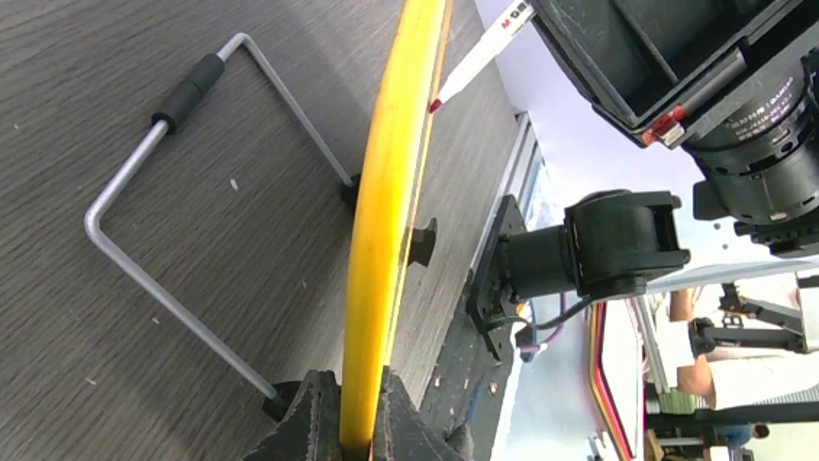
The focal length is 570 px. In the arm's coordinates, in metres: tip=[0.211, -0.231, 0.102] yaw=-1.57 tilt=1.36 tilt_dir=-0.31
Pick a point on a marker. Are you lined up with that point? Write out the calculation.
Marker: at (497, 36)
Spot straight below the gripper: (138, 415)
Gap right in the picture ≈ 0.069 m
Gap up in the picture ≈ 0.156 m
Picture right, in the arm's axes = (cos(yaw), sin(yaw)) = (cos(-1.57), sin(-1.57)) = (0.001, -1.000)
Picture up, in the arm's axes = (-sin(yaw), cos(yaw)) = (1.000, 0.001)
Move = gap right × picture right + gap up × picture up = 0.069 × (0.001, -1.000) + 0.156 × (1.000, 0.001) = (0.156, -0.069) m
Goal = tip + move = (0.211, -0.231) + (0.156, -0.069) = (0.367, -0.300) m
Length of the move = √(0.156² + (-0.069)²) = 0.171 m
Lined up (within 0.02 m)? 0.171 ≥ 0.02, so no
